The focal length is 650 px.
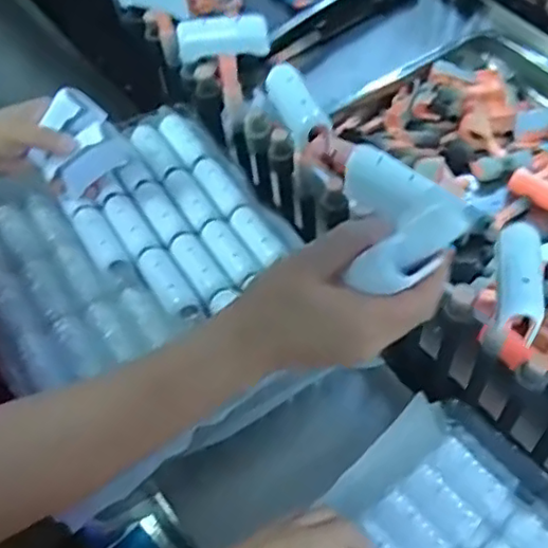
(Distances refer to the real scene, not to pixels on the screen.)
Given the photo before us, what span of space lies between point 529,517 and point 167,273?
373 millimetres

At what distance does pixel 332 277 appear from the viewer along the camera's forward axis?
14.35 inches

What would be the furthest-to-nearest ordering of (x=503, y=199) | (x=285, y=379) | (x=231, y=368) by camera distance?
(x=503, y=199) → (x=285, y=379) → (x=231, y=368)

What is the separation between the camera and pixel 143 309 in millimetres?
601

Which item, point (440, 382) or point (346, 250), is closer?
point (346, 250)

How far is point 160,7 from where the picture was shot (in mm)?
679

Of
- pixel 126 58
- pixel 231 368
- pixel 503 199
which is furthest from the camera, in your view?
pixel 126 58

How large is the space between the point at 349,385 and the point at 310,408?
4.5 cm

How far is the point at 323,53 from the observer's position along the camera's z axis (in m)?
1.027

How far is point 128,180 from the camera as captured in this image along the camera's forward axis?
2.239ft

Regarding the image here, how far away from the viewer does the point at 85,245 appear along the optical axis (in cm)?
64.5

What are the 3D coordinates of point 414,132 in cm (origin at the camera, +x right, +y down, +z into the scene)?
(18.3, -18.3, 84.1)

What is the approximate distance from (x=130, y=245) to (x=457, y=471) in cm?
35.8

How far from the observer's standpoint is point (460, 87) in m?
0.854

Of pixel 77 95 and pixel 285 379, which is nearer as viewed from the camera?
pixel 285 379

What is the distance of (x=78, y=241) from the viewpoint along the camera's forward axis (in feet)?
2.141

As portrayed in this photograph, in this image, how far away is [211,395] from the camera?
0.382 meters

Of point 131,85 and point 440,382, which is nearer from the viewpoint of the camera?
point 440,382

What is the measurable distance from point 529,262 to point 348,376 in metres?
0.265

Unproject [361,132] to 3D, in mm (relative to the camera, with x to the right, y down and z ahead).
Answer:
(114, -182, 845)

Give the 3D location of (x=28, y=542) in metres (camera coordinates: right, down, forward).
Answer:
(-0.261, 0.289, 0.725)

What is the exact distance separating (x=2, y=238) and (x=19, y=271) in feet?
0.148

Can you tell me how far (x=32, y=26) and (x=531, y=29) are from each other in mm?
770
